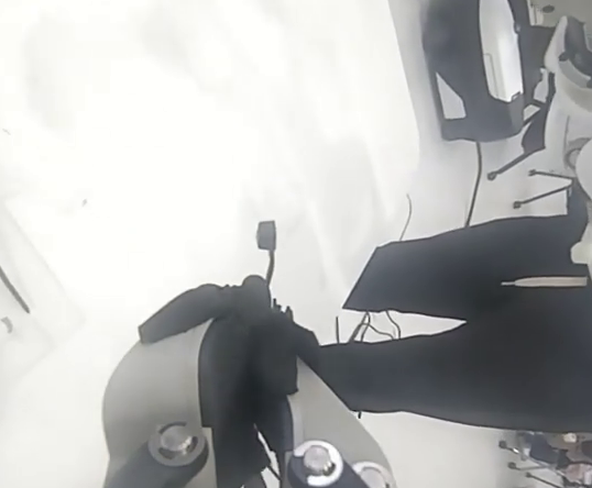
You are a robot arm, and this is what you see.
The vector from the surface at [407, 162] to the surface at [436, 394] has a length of 46 cm.
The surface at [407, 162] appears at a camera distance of 63 cm.
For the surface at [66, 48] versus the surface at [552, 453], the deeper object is the surface at [552, 453].
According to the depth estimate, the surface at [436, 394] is 88 cm from the camera.
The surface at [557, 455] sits 352 cm from the camera.
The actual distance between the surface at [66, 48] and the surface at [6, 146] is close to 6 cm.
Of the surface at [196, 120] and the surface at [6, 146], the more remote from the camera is the surface at [196, 120].
